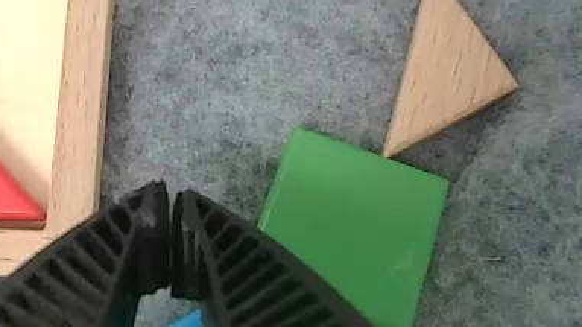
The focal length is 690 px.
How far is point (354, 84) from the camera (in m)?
0.166
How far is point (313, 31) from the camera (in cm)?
16.9
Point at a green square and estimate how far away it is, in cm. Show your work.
Position in the image: (357, 213)
Edges: (266, 205), (427, 263)
Apparent size = √((427 − 266)² + (263 − 205)²) = 171 px
Actual size ≈ 3.5 cm
Distance from the camera = focal length × actual size / apparent size = 690 × 3.5 / 171 = 14.1 cm
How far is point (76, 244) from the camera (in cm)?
10.6
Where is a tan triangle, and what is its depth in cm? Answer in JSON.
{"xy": [456, 73], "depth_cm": 16.0}
